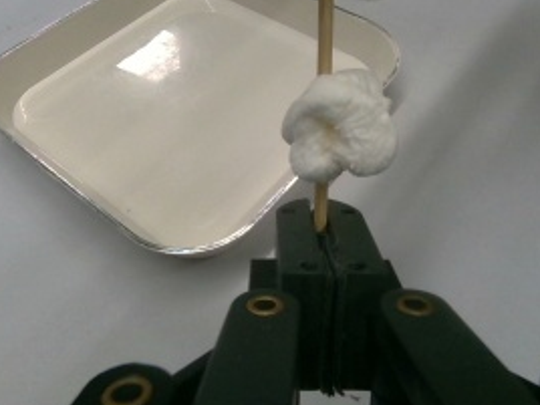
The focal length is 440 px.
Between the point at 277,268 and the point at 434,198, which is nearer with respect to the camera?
the point at 277,268

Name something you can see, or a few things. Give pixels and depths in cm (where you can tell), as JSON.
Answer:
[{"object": "tray", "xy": [144, 142], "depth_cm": 19.2}, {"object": "skewer", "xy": [325, 29]}]

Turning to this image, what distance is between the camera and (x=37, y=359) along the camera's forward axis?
14.2cm

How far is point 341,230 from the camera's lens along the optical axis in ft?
0.31

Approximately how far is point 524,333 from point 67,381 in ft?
0.49

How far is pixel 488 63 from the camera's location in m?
0.22

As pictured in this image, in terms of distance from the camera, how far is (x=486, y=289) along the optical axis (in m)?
0.15

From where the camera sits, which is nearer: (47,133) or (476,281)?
(476,281)

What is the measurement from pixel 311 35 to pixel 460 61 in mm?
77

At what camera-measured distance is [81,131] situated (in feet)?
0.64

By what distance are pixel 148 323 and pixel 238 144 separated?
0.274 ft

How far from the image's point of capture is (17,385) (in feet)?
0.45

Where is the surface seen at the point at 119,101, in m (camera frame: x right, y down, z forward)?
(-0.070, -0.047, 0.206)

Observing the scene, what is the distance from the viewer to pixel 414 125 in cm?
19.8

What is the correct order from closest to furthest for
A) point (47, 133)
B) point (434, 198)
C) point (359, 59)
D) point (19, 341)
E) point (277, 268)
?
point (277, 268) → point (19, 341) → point (434, 198) → point (47, 133) → point (359, 59)

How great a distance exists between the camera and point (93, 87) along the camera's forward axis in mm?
212

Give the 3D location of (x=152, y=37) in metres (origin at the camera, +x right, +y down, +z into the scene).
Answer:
(-0.063, -0.088, 0.233)

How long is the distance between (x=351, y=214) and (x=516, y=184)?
0.11 metres
